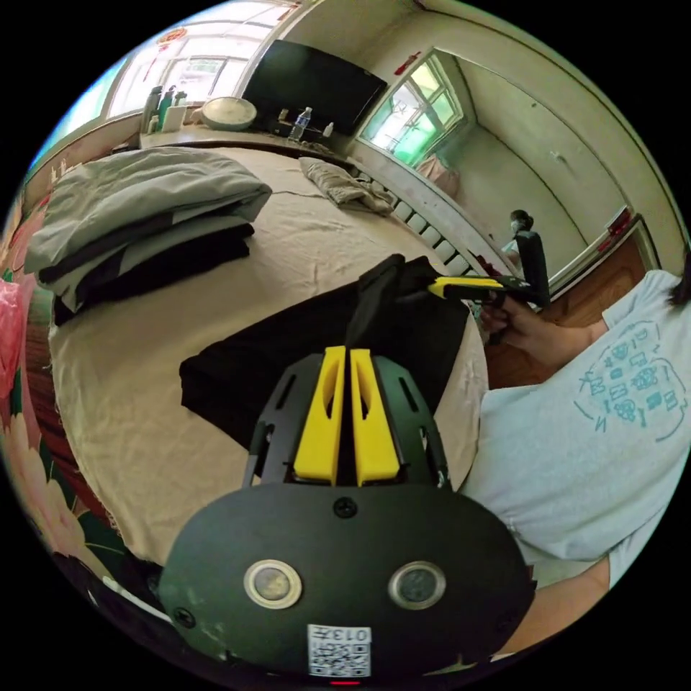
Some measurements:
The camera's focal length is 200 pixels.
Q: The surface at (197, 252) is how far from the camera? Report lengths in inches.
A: ~8.5 in
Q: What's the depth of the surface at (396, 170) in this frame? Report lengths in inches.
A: ~42.1 in
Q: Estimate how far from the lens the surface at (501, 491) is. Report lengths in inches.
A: ~9.3 in
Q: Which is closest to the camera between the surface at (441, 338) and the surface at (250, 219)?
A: The surface at (250, 219)
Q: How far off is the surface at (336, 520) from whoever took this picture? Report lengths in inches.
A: ~1.7 in
